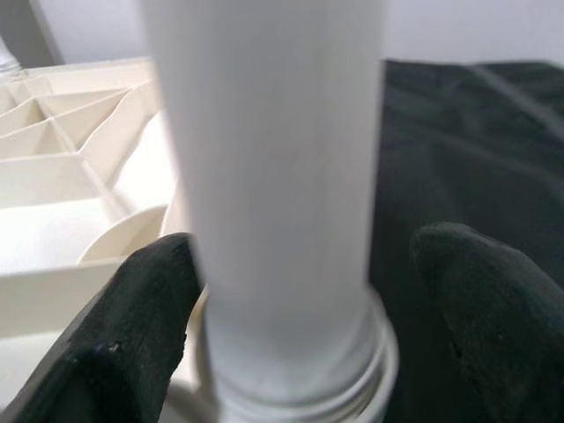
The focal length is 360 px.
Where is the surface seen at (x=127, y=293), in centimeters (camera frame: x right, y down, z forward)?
(-2.9, 1.6, 6.6)

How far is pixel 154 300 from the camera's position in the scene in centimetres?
6.8

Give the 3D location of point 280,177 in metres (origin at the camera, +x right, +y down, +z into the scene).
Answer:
(0.000, -0.005, 0.063)

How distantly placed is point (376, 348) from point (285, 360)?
2.7 cm

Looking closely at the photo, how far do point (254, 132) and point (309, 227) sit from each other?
21 millimetres

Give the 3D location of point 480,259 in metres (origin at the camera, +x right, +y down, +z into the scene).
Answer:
(0.040, 0.011, 0.072)

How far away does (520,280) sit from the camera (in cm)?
6.4

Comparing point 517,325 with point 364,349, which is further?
point 364,349

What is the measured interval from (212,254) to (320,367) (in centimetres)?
3.5

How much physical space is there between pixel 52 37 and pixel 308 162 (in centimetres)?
63.6

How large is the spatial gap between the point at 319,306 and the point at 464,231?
38 mm

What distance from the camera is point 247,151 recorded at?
6.1 cm

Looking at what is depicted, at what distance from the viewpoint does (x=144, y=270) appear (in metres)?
0.072

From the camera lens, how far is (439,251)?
86mm

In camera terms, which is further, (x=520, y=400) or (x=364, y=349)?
(x=364, y=349)

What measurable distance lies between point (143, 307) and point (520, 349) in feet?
0.219

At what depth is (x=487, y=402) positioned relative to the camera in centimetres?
6.9

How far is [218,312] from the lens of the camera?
0.079 metres

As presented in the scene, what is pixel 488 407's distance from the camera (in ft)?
0.224

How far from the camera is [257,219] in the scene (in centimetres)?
6.9
